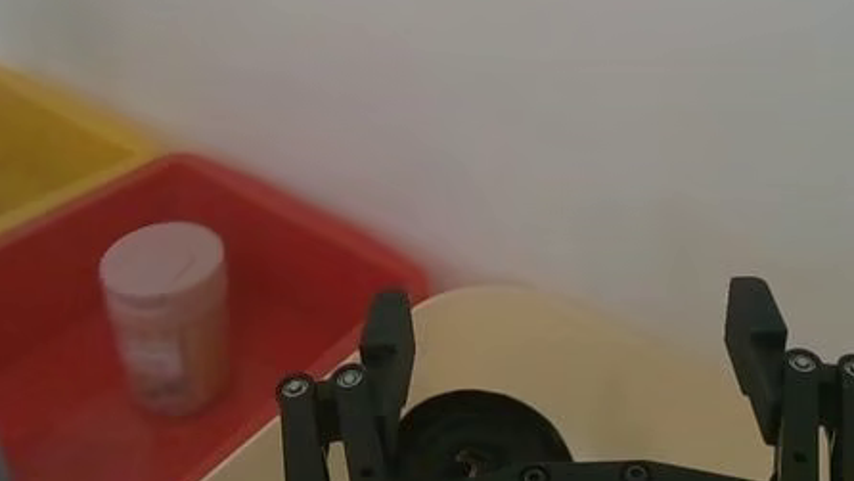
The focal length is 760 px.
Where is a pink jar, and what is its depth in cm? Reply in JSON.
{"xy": [163, 273], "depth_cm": 31.7}
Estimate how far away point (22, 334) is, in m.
0.356
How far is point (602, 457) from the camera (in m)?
0.357
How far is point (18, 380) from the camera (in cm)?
35.0
